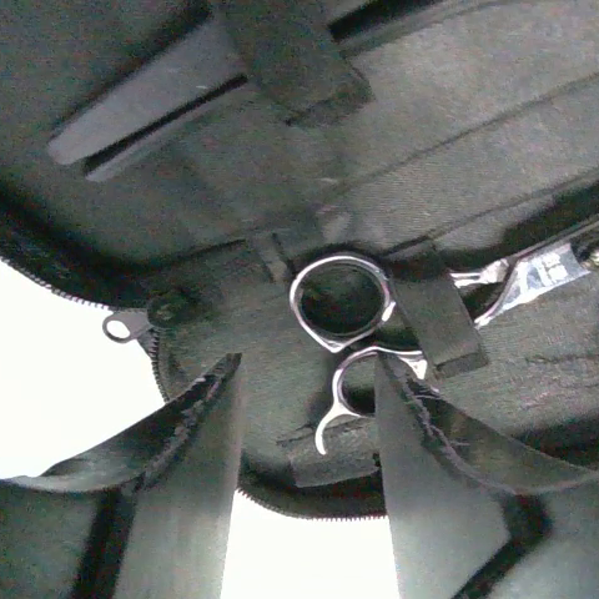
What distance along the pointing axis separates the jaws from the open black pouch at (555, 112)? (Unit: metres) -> 0.03 m.
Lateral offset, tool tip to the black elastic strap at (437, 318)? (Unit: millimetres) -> Right by 34 mm.
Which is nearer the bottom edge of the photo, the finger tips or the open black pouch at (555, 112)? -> The finger tips.
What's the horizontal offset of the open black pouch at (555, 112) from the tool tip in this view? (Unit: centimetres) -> Right by 6 cm.
